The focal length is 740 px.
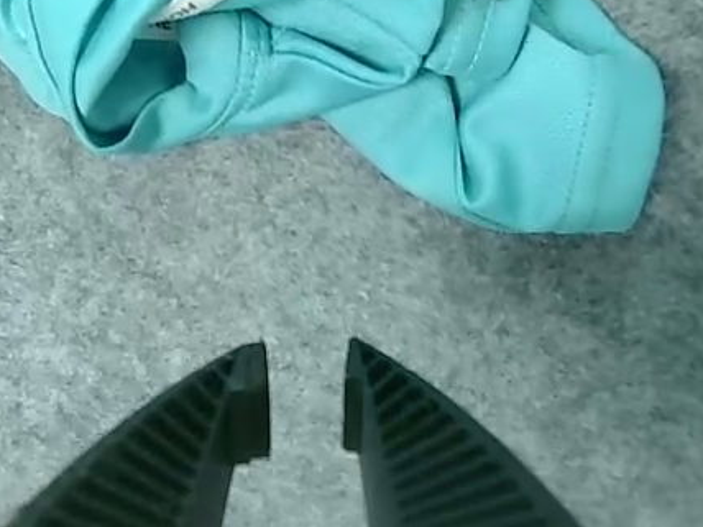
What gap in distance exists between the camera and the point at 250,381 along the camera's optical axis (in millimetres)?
121

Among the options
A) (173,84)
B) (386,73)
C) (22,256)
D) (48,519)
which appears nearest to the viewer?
(48,519)

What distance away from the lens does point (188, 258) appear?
0.712 feet

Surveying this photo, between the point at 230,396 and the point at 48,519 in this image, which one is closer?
the point at 48,519

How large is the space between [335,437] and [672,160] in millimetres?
118

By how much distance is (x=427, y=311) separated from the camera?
0.209 meters

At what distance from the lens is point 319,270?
0.696 ft

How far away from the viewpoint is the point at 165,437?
0.346 ft

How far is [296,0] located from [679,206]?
4.37 inches

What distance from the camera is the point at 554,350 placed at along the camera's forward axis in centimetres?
20.5

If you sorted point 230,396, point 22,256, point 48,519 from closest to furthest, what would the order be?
point 48,519 < point 230,396 < point 22,256

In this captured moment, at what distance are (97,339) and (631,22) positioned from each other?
6.87 inches

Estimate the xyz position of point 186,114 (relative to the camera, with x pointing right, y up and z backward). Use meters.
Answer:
(-0.044, 0.040, -0.194)

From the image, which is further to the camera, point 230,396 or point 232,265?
point 232,265

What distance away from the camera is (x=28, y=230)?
0.222 meters

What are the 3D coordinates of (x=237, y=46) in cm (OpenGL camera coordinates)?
(-2.8, 5.3, -18.0)

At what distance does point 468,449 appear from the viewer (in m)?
0.105

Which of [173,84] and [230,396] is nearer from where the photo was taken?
[230,396]

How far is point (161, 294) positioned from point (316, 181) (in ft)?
0.190

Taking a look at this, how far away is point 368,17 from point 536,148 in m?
0.052

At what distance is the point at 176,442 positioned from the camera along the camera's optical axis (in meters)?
0.105

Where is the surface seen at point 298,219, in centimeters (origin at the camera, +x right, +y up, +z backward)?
(-1.5, 1.3, -21.1)

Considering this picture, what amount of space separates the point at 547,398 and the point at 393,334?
4.5cm
